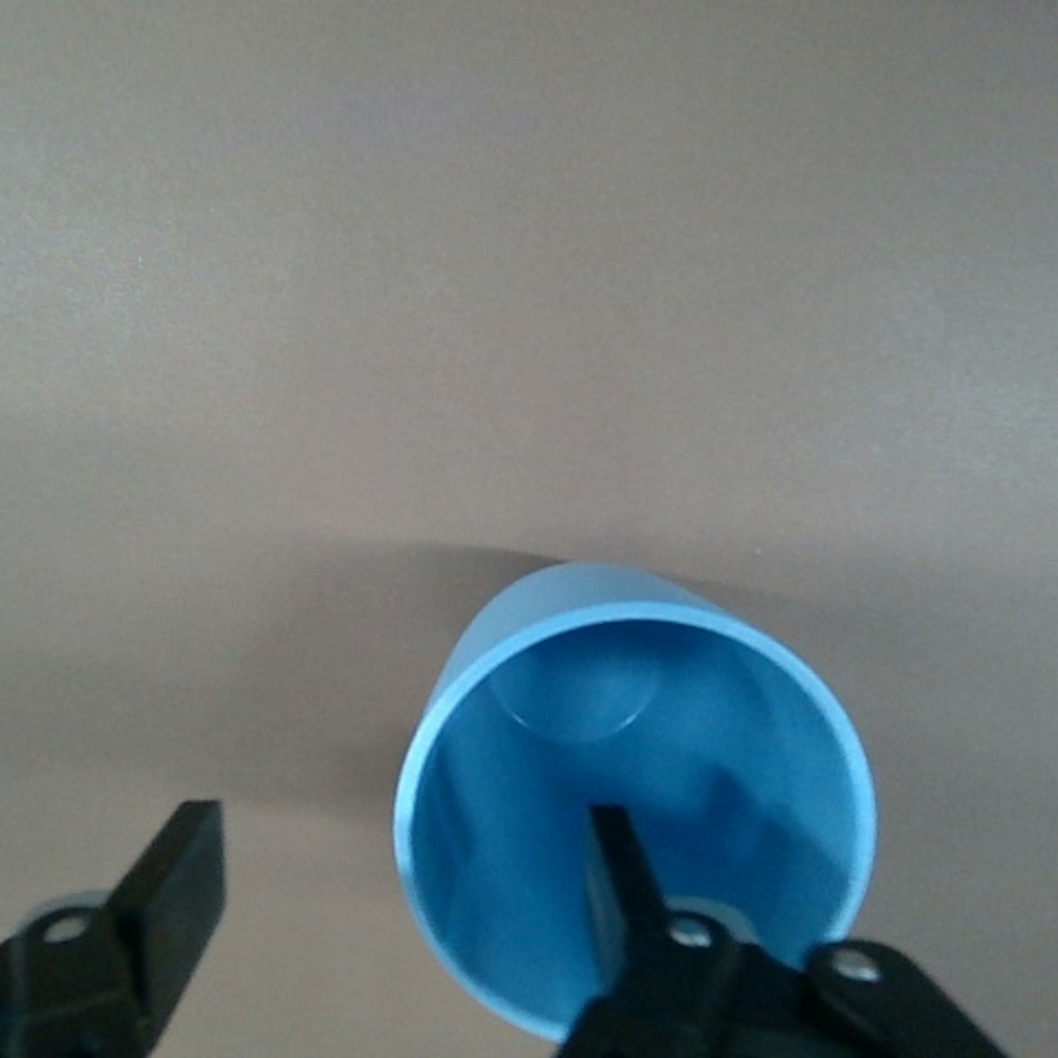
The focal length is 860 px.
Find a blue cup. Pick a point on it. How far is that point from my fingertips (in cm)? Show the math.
Where the fingertips would meet: pixel (410, 843), depth: about 16.4 cm
Blue cup: pixel (600, 684), depth: about 24.4 cm
Forward = object depth - fingertip depth = 24.4 - 16.4 = 8.0 cm
Right of the fingertips: about 4.9 cm
Down from the fingertips: about -1.6 cm
Distance = sqrt(forward^2 + right^2 + down^2) = sqrt(8.0^2 + 4.9^2 + (-1.6)^2) = 9.5 cm
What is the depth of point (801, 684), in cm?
13.8
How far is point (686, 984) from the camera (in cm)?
10.0
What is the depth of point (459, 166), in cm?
22.5
